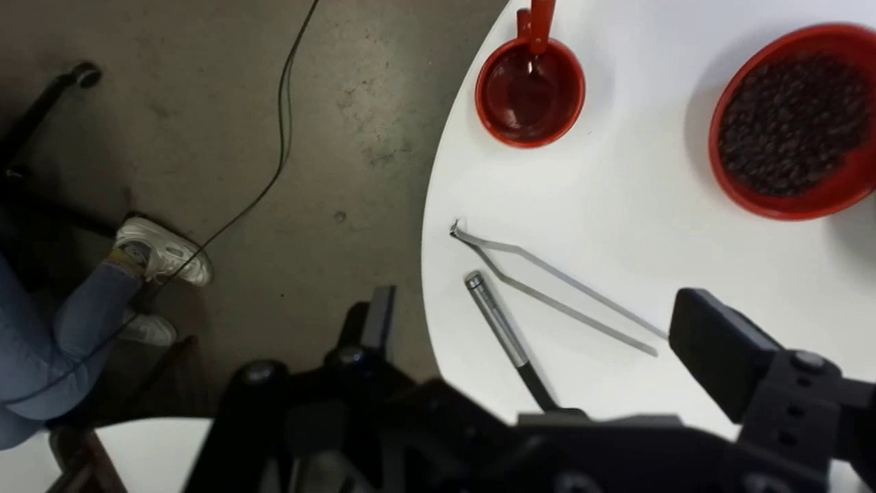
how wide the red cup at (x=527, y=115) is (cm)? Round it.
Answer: 9
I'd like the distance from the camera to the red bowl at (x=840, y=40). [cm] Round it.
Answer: 41
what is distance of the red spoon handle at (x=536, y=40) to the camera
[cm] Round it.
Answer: 39
